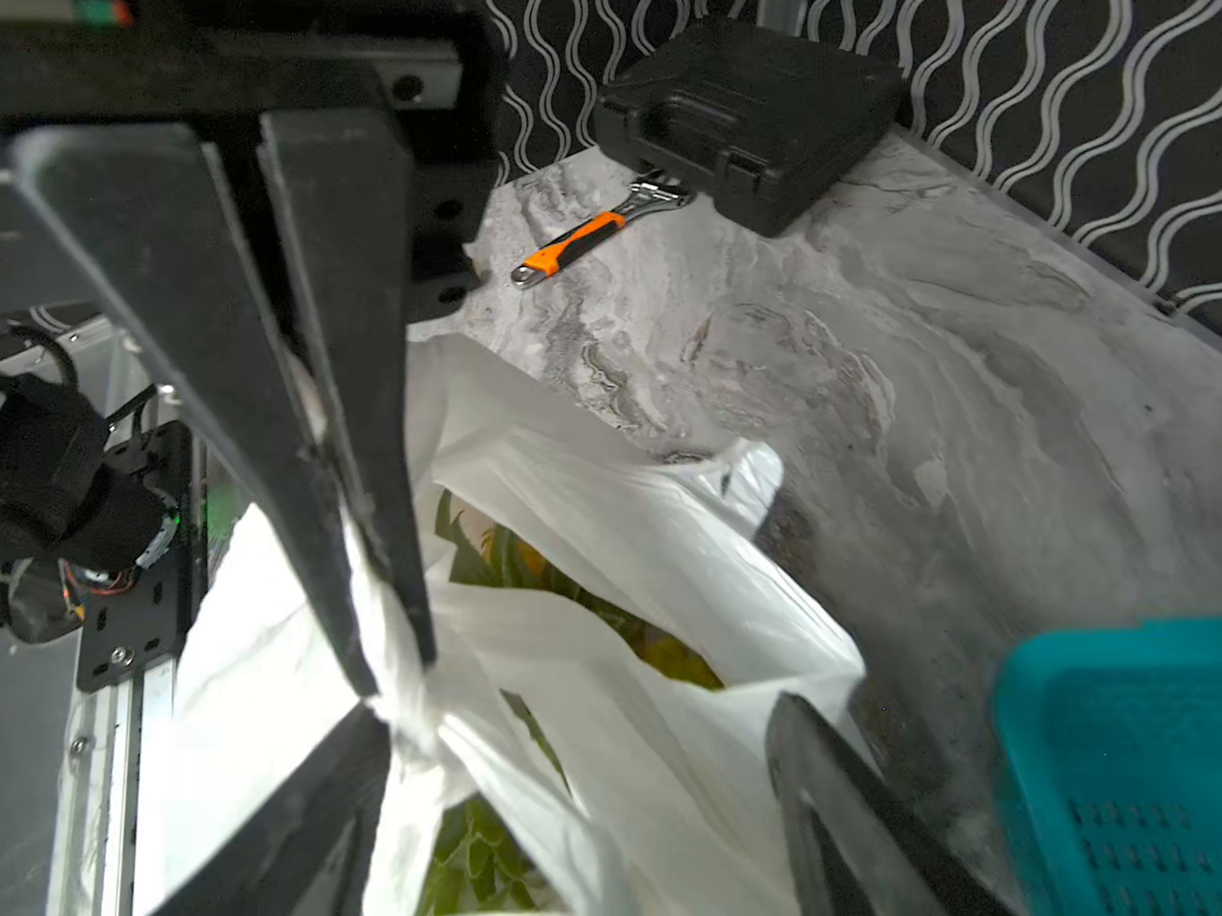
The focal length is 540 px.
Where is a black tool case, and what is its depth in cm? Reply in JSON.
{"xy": [757, 111], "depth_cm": 48.2}
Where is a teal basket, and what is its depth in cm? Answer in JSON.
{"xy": [1191, 737], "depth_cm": 24.9}
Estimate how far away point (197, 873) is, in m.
0.060
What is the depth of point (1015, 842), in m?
0.260
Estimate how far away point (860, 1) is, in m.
0.561
